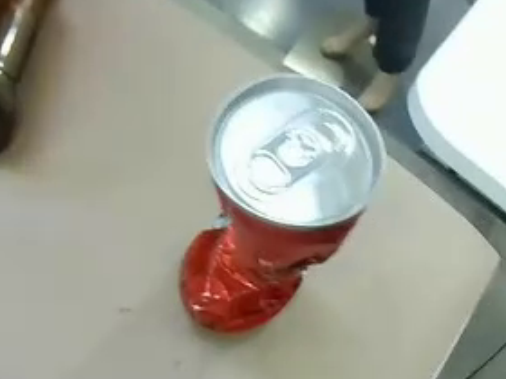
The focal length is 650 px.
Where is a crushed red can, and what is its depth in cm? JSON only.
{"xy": [293, 150], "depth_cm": 18.9}
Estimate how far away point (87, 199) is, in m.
0.303
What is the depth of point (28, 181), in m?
0.301
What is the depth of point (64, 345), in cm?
26.6
